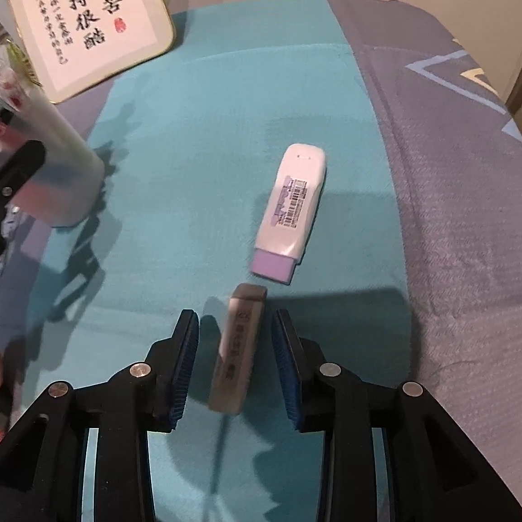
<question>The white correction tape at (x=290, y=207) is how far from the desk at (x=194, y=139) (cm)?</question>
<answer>roughly 10 centimetres</answer>
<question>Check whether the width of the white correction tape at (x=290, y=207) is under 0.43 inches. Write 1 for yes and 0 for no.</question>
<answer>0</answer>
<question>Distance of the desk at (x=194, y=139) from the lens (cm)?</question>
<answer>roughly 19 centimetres</answer>
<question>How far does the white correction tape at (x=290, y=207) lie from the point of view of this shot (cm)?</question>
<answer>roughly 14 centimetres</answer>
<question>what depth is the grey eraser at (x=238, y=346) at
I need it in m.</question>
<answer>roughly 0.12 metres</answer>
